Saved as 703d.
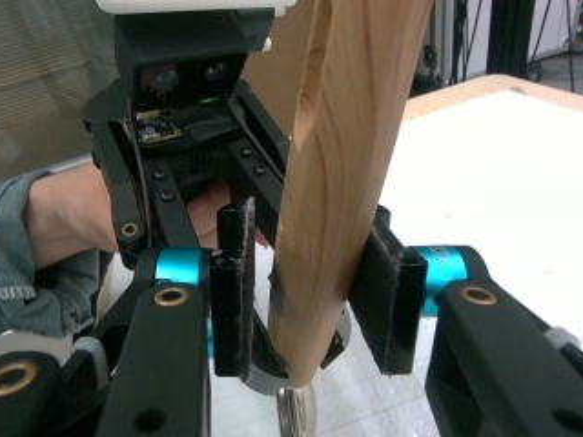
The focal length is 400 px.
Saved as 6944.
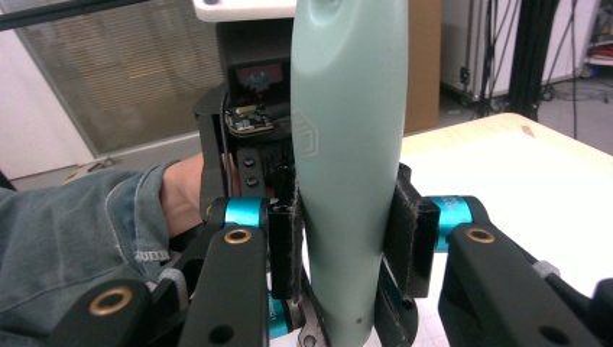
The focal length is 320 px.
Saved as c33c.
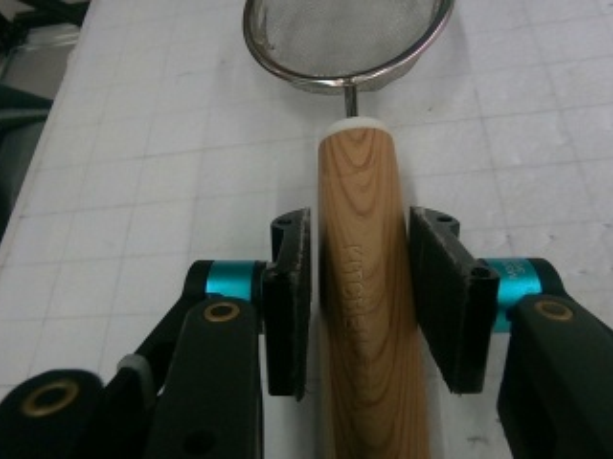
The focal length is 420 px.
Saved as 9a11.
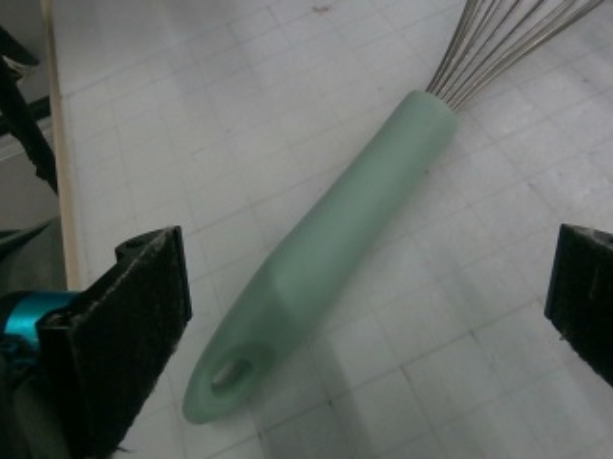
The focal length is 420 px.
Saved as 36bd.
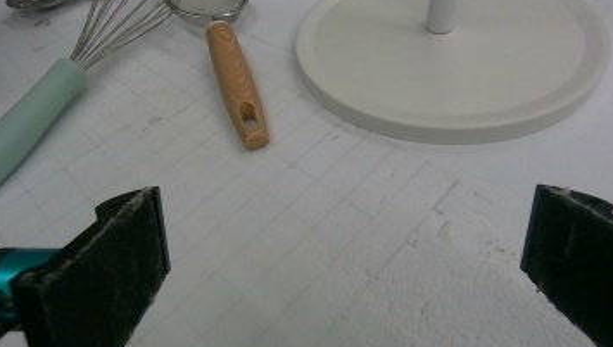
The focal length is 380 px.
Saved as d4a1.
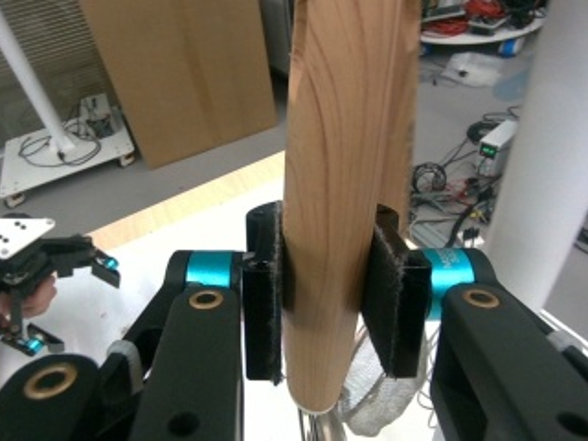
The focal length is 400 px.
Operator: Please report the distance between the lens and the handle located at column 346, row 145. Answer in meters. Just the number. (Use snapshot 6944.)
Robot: 0.07
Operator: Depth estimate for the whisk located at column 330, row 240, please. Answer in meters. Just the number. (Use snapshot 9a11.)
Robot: 0.13
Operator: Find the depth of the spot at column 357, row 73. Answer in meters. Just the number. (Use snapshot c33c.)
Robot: 0.12
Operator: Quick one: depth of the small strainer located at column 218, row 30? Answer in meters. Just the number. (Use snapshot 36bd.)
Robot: 0.28
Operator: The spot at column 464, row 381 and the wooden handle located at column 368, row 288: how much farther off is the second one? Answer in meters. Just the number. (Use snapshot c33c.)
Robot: 0.02
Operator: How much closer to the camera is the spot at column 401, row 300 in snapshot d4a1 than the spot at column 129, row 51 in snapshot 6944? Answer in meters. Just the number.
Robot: 2.18
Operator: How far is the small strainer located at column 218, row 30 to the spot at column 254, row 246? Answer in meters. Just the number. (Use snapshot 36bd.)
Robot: 0.17
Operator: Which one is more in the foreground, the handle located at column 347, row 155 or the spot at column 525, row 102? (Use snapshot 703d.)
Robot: handle located at column 347, row 155
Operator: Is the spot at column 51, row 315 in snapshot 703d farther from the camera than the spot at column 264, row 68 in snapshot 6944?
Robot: Yep.
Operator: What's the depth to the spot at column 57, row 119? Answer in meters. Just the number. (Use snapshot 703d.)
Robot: 2.27
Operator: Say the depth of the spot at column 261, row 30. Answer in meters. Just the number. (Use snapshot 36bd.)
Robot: 0.32
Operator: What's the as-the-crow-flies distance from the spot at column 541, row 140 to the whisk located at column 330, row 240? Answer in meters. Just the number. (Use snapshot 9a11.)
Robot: 0.09
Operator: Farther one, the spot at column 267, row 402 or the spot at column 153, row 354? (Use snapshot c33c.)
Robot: spot at column 267, row 402
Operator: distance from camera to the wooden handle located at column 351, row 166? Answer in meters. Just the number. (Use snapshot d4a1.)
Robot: 0.08
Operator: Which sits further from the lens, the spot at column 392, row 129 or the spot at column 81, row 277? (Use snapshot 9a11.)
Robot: spot at column 81, row 277
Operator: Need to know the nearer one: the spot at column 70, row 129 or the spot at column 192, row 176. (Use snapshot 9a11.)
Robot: spot at column 192, row 176
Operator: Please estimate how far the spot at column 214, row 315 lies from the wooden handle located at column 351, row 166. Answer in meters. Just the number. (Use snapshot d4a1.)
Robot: 0.04
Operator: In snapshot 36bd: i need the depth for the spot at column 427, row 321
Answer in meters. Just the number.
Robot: 0.15
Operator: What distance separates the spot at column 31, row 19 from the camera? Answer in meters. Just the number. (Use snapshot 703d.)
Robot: 1.98
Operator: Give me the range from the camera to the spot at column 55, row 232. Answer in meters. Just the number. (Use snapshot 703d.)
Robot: 0.24
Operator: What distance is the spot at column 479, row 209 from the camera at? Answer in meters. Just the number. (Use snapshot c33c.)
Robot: 0.12
